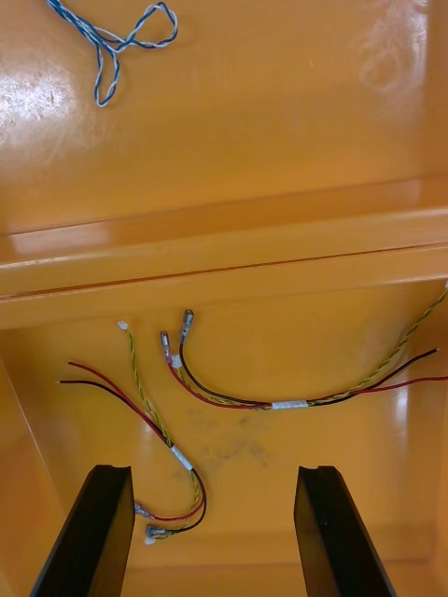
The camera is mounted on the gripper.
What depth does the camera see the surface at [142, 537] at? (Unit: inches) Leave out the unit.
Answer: 12.3
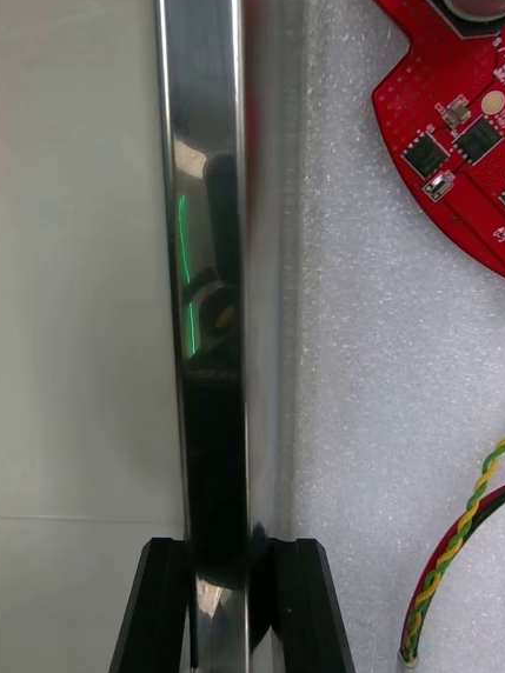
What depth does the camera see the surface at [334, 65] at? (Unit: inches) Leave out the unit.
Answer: 3.3
